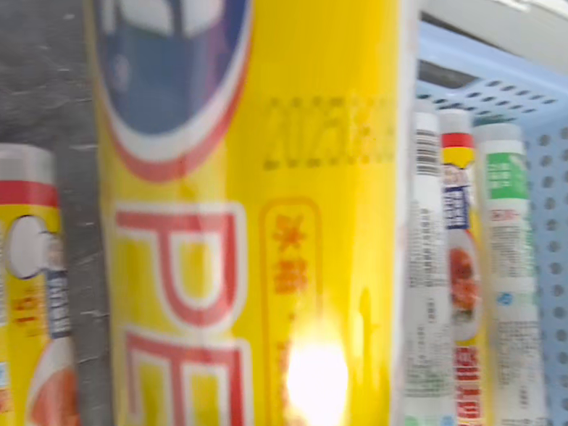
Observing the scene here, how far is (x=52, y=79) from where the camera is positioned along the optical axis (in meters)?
0.25

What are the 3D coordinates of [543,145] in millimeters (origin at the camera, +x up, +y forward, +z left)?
(44, 373, -190)

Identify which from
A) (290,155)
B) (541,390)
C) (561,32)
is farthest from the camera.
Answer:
(561,32)

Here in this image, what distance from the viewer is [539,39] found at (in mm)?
415

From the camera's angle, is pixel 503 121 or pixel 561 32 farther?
pixel 561 32

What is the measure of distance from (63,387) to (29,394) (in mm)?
13

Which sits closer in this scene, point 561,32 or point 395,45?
point 395,45

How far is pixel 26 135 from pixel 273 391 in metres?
0.23

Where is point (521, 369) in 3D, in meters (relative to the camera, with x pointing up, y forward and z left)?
(-0.100, 0.328, -0.159)

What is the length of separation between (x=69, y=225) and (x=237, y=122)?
0.22 metres

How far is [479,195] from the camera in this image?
35.3 centimetres

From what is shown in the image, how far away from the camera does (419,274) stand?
0.29 m

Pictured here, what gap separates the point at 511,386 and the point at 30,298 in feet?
0.98

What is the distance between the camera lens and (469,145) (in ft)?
1.13

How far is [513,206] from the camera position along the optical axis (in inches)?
13.76

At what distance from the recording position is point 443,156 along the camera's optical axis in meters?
0.34

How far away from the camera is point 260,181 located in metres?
0.05

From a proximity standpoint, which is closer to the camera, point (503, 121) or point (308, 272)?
point (308, 272)

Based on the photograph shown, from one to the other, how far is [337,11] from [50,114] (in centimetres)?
23.4

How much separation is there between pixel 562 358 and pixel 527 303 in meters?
0.05

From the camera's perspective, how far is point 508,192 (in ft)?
1.15

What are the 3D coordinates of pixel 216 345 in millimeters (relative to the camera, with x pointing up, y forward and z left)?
(-13, 49, 7)

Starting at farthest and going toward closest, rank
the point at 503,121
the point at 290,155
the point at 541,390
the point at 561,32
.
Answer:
the point at 561,32, the point at 503,121, the point at 541,390, the point at 290,155
